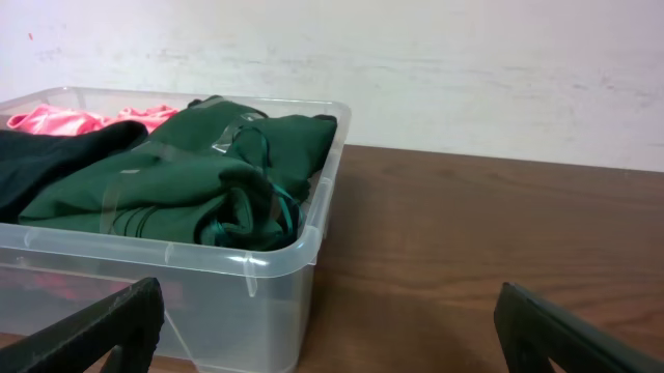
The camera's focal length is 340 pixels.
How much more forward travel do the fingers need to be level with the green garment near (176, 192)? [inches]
3.3 in.
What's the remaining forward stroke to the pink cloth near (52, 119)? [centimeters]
26.3 cm.
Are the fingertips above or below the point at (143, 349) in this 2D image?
Above.
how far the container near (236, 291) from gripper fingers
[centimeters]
10.1 cm.
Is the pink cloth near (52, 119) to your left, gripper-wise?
Yes.
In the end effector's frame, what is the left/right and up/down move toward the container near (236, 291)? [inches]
2.0 in to the left / 2.2 in down.
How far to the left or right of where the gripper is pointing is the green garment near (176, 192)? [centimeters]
7.9 cm to the left.
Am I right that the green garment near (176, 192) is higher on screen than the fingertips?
Yes.
